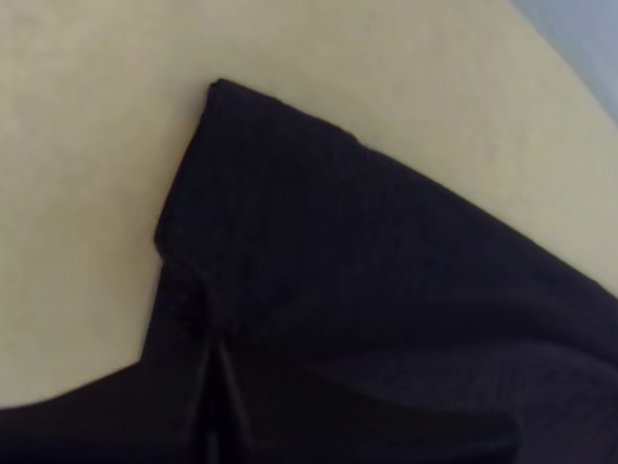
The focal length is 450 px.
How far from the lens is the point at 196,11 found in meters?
0.159

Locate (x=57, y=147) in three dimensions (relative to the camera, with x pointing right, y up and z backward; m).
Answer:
(-0.090, 0.032, -0.142)

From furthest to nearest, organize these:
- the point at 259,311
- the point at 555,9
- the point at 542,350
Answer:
the point at 555,9
the point at 542,350
the point at 259,311

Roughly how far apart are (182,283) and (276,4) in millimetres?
124

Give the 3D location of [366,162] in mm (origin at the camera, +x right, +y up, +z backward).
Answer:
(26, 31, -199)

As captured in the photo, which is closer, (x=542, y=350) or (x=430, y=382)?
(x=430, y=382)

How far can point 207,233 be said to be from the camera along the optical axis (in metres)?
0.170

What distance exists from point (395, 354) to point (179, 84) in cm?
16.4

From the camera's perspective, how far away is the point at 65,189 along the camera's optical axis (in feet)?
0.476

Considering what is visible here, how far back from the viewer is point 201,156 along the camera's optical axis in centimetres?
16.6

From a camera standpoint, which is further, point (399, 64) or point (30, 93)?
point (399, 64)

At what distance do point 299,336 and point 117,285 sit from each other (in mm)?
82

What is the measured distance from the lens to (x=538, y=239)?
275mm

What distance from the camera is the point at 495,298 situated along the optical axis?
252 millimetres

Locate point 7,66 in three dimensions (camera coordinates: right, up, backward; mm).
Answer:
(-108, 63, -129)

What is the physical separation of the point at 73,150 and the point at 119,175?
0.79 inches

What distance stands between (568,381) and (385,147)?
0.274m

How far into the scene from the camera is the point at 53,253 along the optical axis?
0.145 meters

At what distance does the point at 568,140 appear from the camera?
287 millimetres

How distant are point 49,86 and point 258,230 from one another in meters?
0.099

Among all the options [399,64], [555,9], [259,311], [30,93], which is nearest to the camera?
[30,93]

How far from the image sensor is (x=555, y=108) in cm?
27.6

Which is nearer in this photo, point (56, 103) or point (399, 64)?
point (56, 103)
